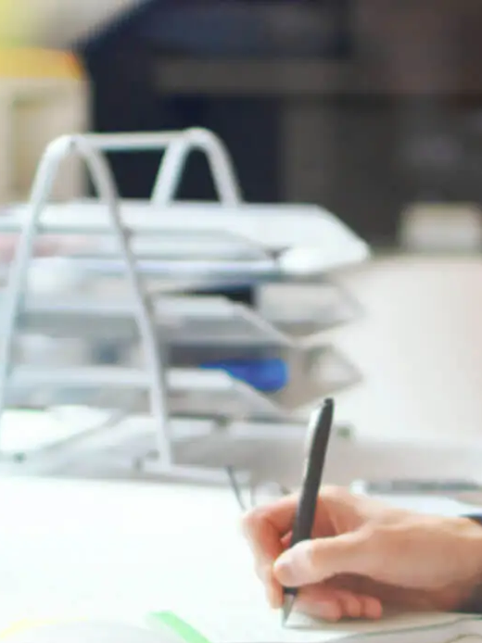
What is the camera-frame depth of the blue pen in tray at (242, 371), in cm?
97.1
